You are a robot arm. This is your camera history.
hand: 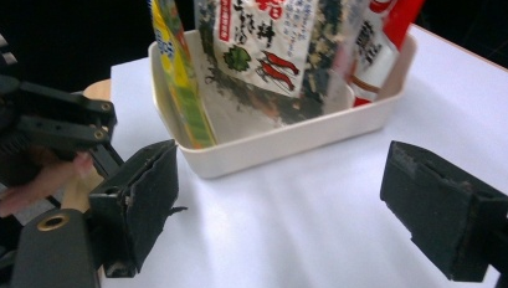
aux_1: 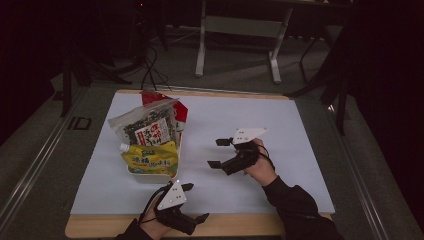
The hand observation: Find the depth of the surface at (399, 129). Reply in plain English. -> Estimated at 29.1 cm.
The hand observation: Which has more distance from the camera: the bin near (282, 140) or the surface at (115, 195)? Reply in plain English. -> That would be the bin near (282, 140).
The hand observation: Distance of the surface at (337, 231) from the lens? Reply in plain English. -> 21.9 cm or so.
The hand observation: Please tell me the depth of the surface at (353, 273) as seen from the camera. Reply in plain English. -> Roughly 19.6 cm from the viewpoint.
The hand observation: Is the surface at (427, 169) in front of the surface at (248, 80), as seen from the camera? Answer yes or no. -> yes
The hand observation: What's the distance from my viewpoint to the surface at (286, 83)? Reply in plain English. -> The depth is 25.0 cm.
